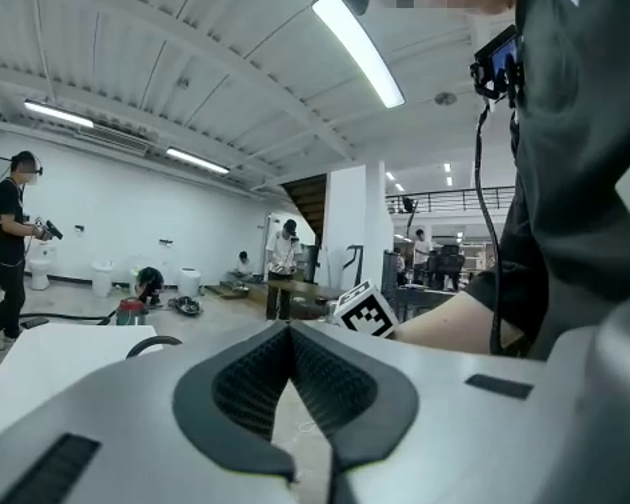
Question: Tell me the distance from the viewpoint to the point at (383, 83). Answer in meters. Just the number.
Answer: 1.32

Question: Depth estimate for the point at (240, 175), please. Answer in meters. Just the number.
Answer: 4.26

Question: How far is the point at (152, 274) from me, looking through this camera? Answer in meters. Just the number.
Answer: 2.49

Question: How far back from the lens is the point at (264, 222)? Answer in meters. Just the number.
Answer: 5.57

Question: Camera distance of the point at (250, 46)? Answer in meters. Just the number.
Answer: 1.18

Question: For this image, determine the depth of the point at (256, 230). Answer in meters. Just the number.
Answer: 5.51

